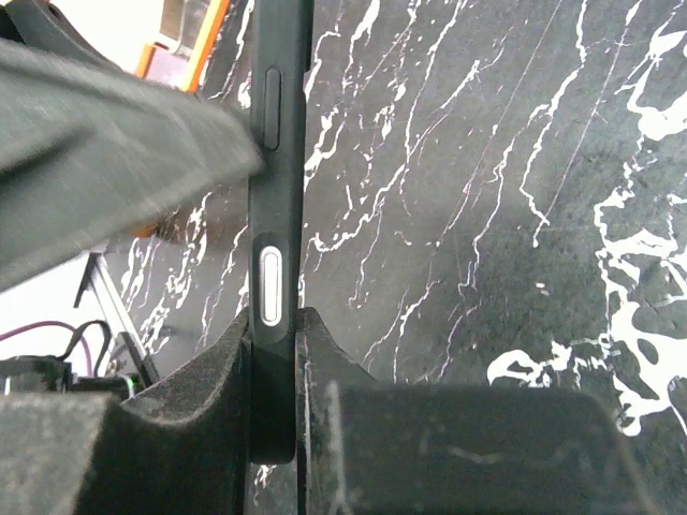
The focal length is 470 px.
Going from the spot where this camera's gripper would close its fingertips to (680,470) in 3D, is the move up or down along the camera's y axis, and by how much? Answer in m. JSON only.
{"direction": "down", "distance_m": 0.048}

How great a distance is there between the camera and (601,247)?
18.2 centimetres

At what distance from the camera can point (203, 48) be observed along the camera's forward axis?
0.43 metres

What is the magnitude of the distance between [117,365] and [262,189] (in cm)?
48.2

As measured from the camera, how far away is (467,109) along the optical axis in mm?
235

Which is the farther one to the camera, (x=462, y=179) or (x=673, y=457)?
(x=462, y=179)

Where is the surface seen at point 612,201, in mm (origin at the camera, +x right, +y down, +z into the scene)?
(100, -21, 182)

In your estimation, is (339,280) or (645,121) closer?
(645,121)

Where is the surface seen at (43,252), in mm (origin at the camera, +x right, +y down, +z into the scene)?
(-65, -1, 94)

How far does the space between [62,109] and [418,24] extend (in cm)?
22.9

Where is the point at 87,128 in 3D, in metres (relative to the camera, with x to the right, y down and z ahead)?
(-0.052, -0.026, 0.089)

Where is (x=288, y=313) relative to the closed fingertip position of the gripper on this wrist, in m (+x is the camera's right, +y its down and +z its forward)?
(0.008, -0.006, -0.038)

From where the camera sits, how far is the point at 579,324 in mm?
183

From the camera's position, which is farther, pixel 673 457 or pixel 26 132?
pixel 673 457

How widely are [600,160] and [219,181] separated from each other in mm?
156

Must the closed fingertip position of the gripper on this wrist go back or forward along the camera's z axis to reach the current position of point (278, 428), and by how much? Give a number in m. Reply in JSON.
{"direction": "back", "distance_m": 0.032}

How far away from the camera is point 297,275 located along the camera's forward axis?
0.11 m

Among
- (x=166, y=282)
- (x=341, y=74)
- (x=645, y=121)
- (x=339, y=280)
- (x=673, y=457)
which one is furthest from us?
(x=166, y=282)

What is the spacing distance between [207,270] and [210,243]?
2.5cm

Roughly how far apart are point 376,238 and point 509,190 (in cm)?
7.7

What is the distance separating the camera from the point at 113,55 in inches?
22.14

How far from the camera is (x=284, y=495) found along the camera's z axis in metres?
0.28

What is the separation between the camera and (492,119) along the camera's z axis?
224mm

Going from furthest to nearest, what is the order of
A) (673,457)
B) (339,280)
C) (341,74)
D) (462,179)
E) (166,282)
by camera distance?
(166,282) > (341,74) > (339,280) > (462,179) > (673,457)

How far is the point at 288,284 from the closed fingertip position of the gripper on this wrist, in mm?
42

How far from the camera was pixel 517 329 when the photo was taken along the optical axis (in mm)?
198

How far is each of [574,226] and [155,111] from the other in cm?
16.3
